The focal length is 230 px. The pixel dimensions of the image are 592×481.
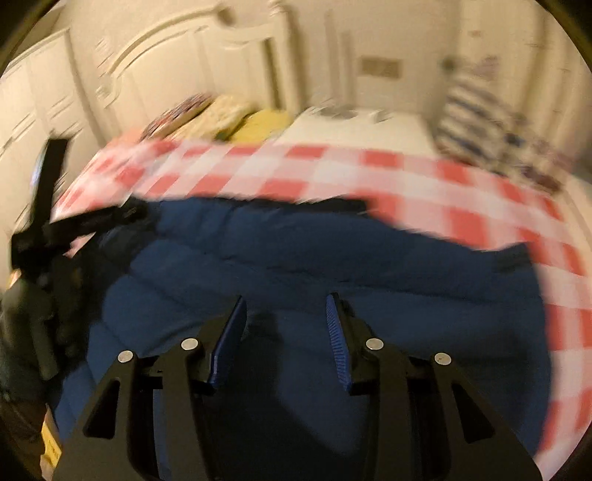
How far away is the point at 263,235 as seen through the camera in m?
0.159

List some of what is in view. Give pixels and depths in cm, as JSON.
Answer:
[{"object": "red-and-white checked cloth", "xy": [426, 184], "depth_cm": 25.9}, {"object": "navy padded jacket", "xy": [314, 251], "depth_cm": 14.8}]

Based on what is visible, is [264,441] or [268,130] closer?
[264,441]

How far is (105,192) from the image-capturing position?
323mm

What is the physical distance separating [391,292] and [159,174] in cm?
43.8

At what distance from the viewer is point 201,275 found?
152 mm

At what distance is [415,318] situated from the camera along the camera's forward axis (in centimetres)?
11.6

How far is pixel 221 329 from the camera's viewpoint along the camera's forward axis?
0.083 m

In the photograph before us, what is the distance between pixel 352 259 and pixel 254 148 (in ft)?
1.008

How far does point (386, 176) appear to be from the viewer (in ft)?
0.904

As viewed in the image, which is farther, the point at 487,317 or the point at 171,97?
the point at 171,97

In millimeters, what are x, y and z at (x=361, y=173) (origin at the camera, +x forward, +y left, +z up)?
(284, -85, 95)

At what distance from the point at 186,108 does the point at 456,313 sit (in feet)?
3.435

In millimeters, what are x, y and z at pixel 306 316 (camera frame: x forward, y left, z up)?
(128, -6, -41)

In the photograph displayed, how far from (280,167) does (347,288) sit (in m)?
0.232

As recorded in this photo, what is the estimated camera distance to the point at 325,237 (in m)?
0.149

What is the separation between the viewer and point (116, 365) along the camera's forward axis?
5.2 centimetres

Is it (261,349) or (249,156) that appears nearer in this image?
(261,349)
